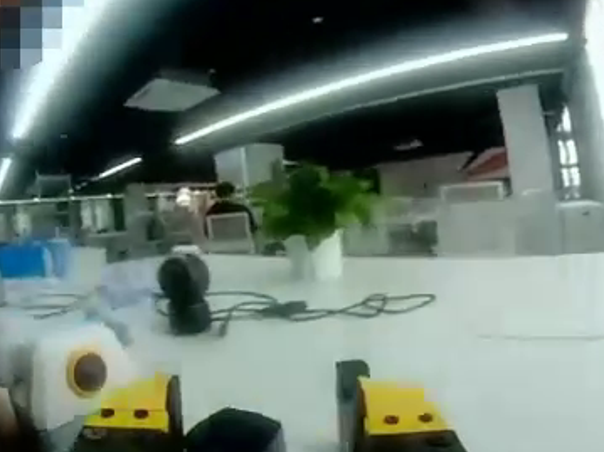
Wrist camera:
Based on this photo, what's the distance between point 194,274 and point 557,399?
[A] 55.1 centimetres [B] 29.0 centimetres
A
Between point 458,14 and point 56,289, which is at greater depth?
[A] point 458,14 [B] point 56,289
A
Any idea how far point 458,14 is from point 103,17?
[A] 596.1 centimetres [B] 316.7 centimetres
B
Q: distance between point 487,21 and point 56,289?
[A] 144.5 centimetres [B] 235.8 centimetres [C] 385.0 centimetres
C
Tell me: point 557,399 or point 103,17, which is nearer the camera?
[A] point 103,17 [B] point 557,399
B
